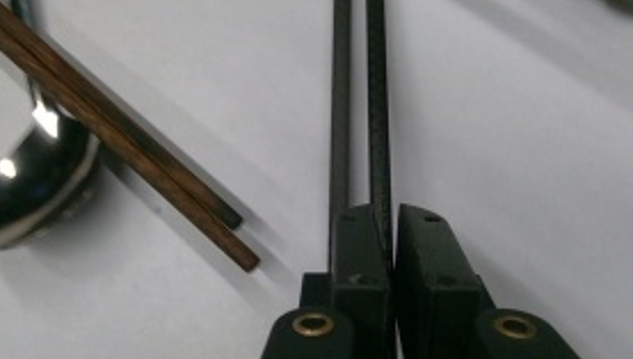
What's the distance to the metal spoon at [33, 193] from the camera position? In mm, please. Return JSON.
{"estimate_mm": 126}
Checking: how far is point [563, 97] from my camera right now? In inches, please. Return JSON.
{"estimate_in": 5.6}
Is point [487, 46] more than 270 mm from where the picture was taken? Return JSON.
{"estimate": false}
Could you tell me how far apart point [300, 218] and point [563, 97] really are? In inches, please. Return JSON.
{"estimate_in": 3.3}
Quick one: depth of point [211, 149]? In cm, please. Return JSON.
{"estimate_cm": 14.6}
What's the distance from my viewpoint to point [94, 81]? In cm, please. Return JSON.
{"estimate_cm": 16.3}
